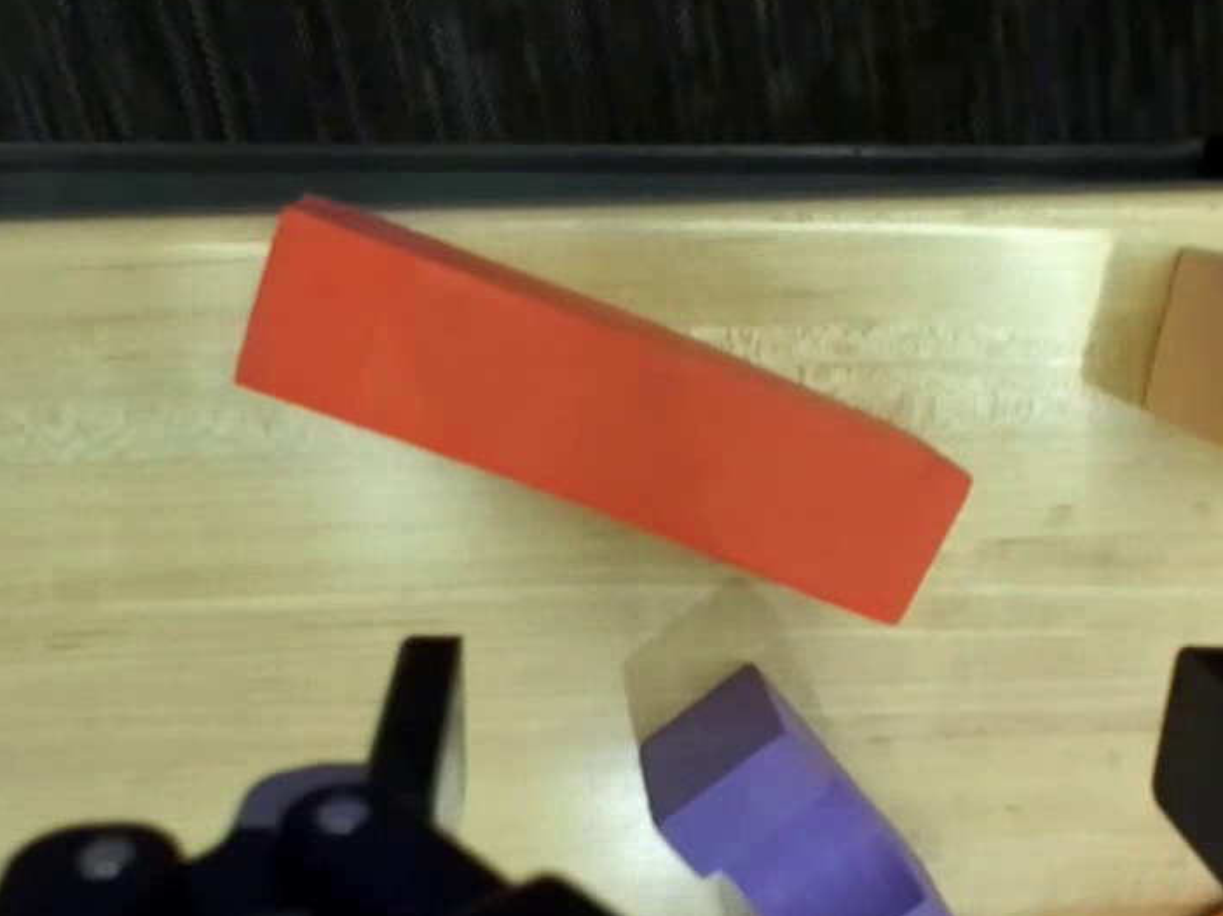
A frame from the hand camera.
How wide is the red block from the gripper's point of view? 3.9 cm
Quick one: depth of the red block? 24.9 cm
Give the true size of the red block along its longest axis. 14.8 cm
